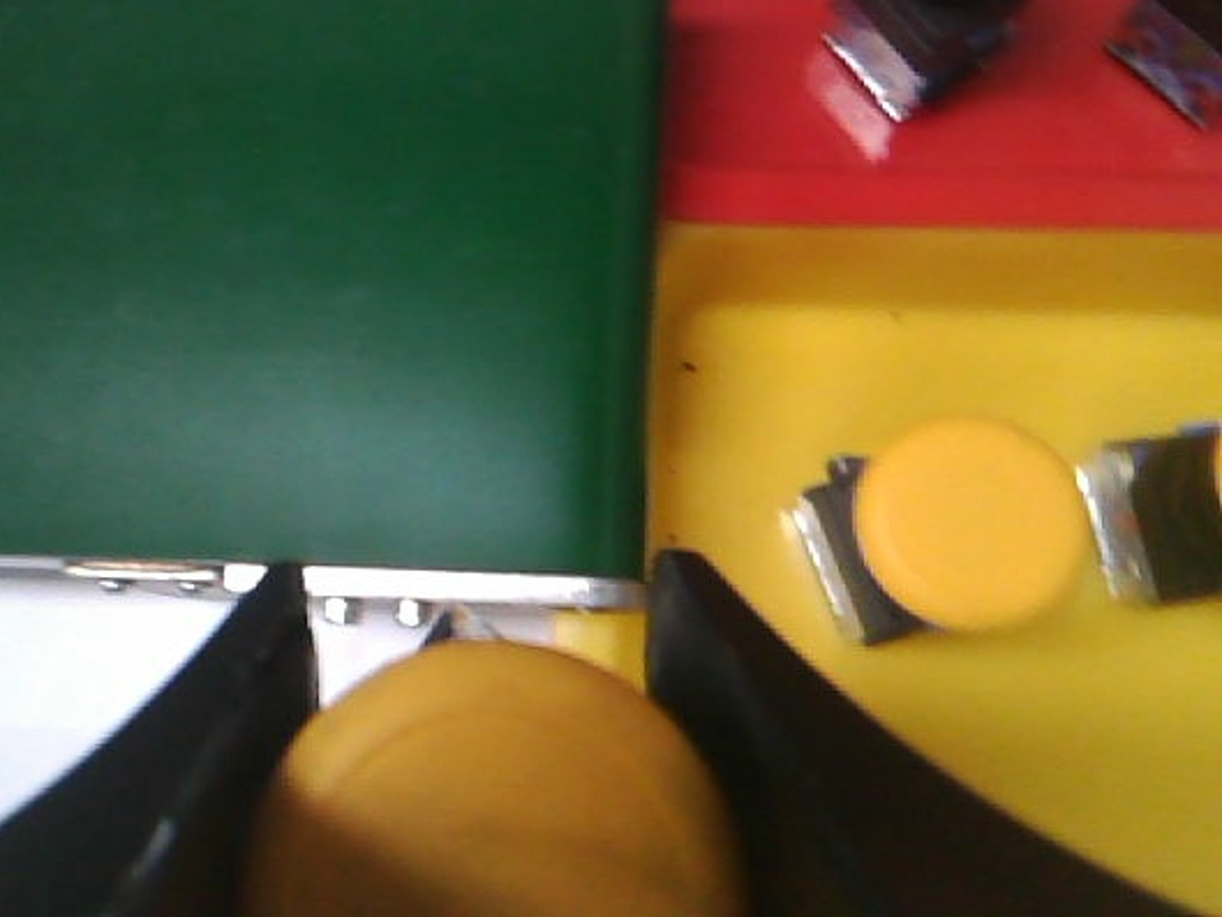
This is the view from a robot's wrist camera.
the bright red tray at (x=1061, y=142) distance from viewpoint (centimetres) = 28.7
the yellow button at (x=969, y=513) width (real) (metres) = 0.037
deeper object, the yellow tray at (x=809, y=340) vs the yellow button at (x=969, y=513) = yellow tray
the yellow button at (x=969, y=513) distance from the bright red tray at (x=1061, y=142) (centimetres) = 13.7
